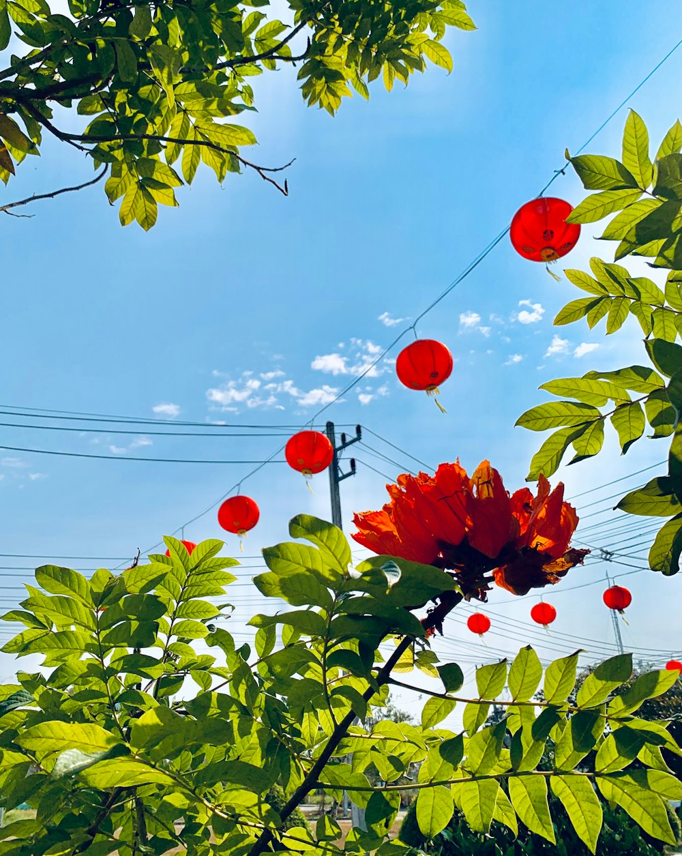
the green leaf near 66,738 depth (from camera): 57.8 centimeters
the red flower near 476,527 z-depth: 60.6 centimeters
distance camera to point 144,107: 84.1 centimeters
